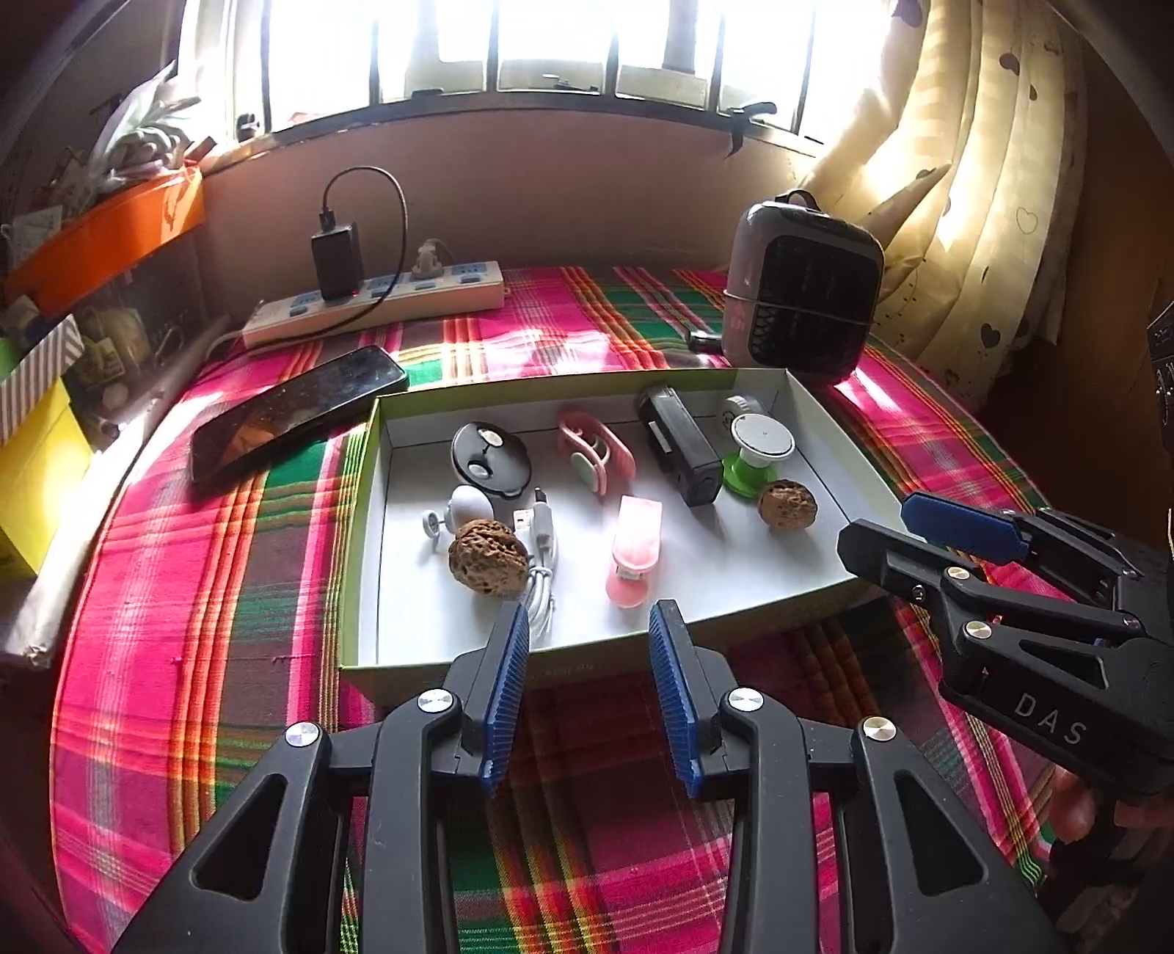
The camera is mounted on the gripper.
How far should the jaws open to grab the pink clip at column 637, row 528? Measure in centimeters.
1.7 cm.
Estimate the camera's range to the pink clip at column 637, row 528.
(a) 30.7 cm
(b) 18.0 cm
(b)
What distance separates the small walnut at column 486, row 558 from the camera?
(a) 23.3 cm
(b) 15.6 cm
(b)
